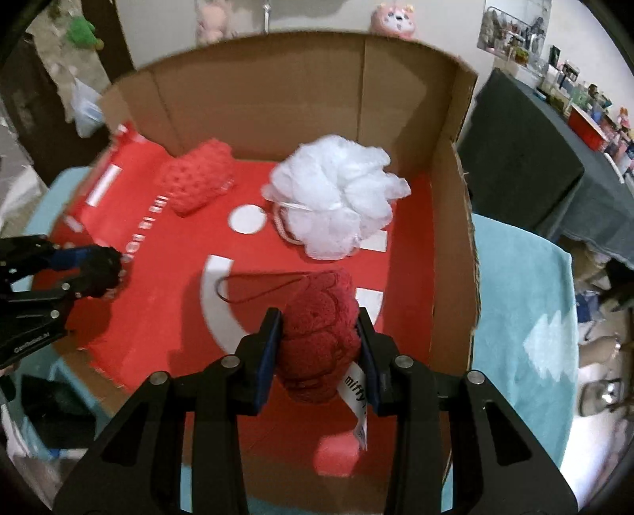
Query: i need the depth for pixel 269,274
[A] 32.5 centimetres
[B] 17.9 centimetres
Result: B
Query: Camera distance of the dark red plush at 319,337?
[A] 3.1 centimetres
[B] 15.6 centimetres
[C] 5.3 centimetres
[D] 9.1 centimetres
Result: D
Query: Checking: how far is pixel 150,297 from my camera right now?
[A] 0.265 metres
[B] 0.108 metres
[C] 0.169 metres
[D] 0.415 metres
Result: C
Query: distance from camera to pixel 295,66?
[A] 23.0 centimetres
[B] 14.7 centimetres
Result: B
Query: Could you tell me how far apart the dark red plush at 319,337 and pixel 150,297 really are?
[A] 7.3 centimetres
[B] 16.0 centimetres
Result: B
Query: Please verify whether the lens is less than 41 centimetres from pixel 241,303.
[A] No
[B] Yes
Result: B
